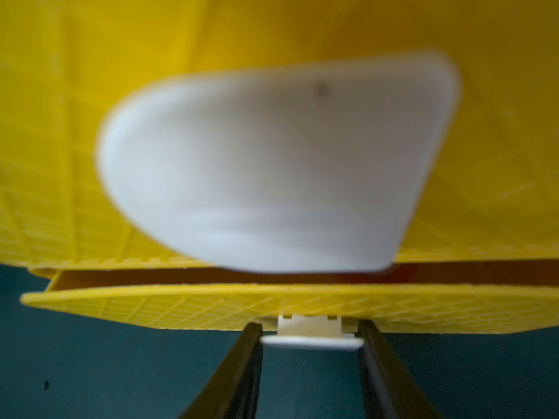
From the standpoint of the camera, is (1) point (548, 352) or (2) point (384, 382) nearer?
(2) point (384, 382)

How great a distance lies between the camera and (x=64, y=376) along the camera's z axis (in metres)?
0.216

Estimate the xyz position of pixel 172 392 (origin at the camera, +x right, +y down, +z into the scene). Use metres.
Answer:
(-0.082, 0.134, 0.194)

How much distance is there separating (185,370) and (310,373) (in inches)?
4.00

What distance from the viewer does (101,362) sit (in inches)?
8.51

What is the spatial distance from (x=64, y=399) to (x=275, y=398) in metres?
0.172

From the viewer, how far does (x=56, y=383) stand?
215 millimetres

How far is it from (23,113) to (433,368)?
0.769ft

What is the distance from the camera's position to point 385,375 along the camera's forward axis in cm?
6.5

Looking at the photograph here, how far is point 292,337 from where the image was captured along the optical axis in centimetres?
8.7

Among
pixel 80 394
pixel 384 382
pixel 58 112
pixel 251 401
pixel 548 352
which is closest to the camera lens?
pixel 58 112

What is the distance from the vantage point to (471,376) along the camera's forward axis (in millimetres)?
159

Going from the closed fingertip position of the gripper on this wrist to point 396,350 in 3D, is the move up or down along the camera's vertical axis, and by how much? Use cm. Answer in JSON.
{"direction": "down", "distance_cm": 5.1}

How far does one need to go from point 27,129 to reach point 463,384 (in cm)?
24.5

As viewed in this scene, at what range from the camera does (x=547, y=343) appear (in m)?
0.158

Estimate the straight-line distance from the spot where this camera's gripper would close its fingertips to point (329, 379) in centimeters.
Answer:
11.1

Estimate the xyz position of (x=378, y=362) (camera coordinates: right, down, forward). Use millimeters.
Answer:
(30, 43, 70)

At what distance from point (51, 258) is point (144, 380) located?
18.1 centimetres

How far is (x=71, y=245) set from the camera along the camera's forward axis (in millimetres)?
66

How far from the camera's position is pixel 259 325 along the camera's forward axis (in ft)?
0.298

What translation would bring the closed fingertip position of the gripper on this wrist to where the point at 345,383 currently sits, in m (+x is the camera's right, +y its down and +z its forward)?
(0.036, 0.071, 0.078)

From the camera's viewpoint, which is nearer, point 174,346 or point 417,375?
point 417,375

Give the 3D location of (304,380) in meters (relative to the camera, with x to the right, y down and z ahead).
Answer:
(0.020, 0.122, 0.180)

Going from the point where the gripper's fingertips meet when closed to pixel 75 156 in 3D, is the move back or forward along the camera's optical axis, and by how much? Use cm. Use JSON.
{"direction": "back", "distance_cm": 4.8}

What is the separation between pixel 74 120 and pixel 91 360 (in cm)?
25.4

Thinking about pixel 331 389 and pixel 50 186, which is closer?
pixel 50 186

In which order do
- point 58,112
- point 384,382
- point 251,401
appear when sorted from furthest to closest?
point 251,401 > point 384,382 > point 58,112
